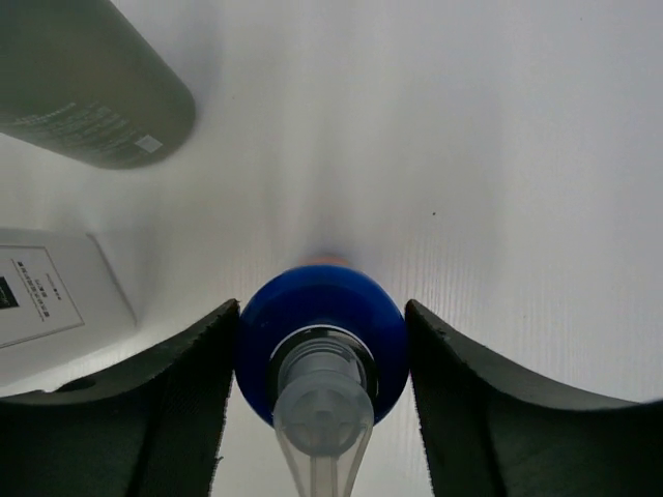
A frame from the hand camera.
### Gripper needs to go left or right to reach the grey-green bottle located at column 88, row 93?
Left

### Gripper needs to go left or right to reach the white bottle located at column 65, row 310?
Left

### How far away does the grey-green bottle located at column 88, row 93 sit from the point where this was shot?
6.7 inches

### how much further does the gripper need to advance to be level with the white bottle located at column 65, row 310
1.1 inches

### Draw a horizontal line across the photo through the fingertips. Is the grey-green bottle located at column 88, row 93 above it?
Yes

